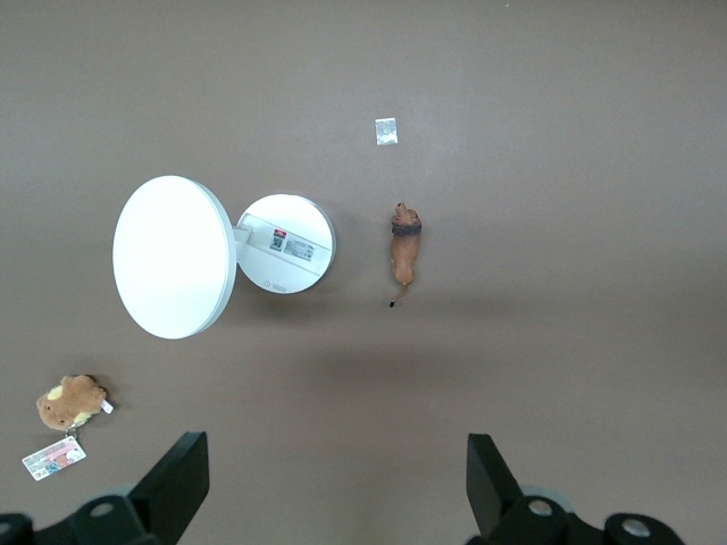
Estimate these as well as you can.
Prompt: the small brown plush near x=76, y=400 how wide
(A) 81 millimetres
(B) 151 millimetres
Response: (A) 81 millimetres

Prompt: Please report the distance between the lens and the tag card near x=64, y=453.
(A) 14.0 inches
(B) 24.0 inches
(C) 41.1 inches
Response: (B) 24.0 inches

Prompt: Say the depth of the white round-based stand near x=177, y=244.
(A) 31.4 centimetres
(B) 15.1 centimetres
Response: (A) 31.4 centimetres

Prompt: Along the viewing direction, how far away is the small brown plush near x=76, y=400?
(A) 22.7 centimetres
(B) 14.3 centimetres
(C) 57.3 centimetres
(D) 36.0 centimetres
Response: (C) 57.3 centimetres

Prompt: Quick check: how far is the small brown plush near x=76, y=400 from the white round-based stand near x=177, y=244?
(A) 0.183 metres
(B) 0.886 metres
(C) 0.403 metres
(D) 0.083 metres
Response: (C) 0.403 metres

